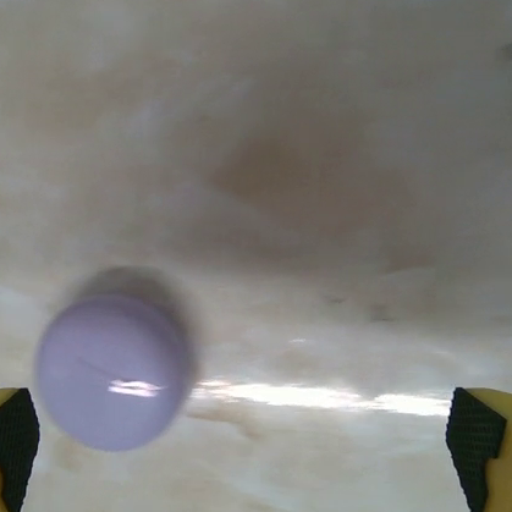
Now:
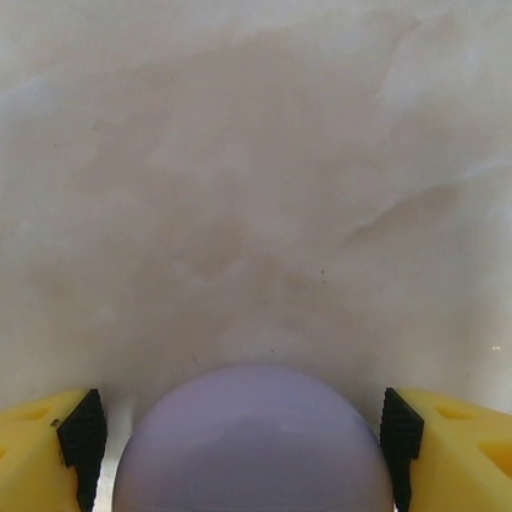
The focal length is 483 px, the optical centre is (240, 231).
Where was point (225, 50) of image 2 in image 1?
out of view
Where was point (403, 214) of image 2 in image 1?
out of view
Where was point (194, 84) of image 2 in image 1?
out of view
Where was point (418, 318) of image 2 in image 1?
out of view
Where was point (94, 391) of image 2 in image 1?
on the gripper
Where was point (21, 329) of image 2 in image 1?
out of view
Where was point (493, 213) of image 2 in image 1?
out of view
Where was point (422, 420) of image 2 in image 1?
on the gripper
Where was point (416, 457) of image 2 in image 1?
on the gripper
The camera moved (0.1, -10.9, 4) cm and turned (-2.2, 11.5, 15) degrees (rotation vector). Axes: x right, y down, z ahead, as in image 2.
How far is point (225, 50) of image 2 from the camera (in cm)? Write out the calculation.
In image 1: out of view, so can't triangulate
Depth ≈ 8.3 cm
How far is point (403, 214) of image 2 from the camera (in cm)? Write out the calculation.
In image 1: out of view, so can't triangulate
Depth ≈ 8.9 cm
